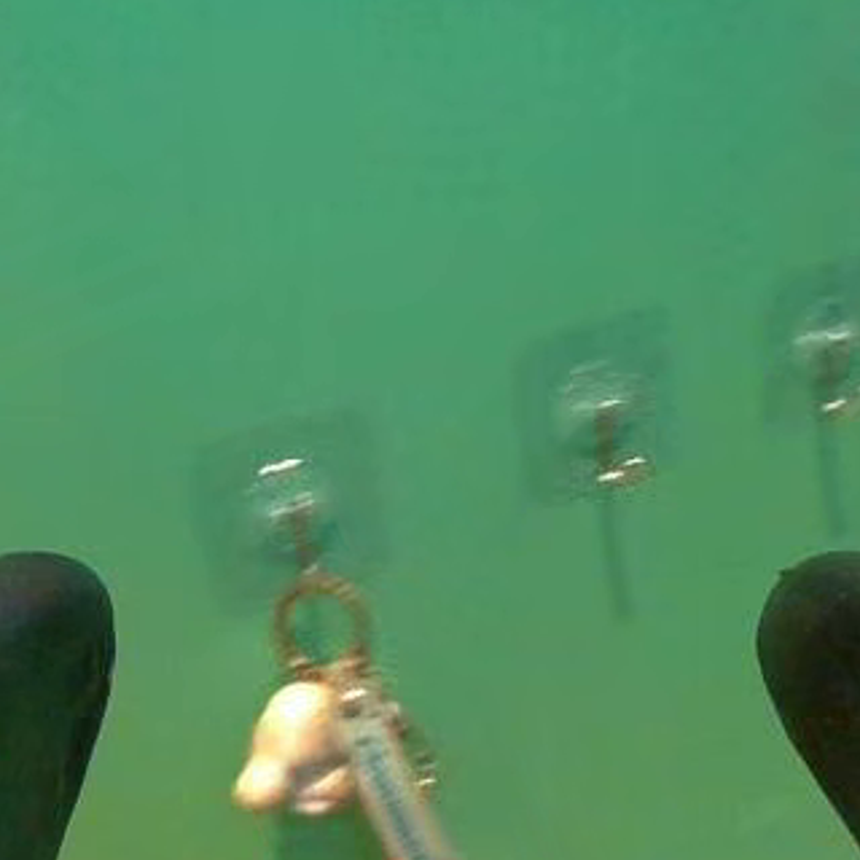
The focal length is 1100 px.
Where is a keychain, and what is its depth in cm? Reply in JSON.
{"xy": [334, 743], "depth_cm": 29.1}
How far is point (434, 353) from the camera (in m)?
0.292
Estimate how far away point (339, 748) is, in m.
0.290
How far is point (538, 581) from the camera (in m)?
0.334
